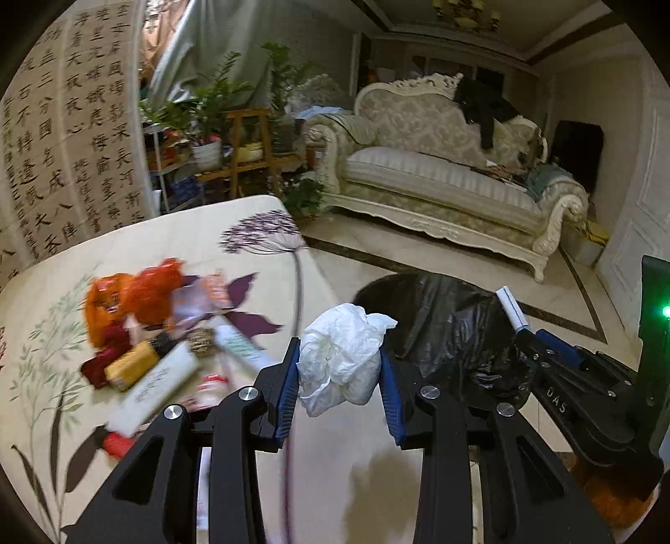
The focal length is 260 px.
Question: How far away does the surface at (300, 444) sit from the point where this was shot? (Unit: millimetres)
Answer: 140 mm

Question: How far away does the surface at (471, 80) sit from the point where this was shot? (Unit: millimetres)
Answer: 1356 mm

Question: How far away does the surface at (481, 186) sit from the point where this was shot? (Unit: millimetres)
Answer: 1224 mm

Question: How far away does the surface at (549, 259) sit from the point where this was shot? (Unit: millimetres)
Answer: 1564 mm

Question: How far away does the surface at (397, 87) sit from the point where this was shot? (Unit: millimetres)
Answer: 1671 mm

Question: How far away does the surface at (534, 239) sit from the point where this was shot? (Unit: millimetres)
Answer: 1224 mm

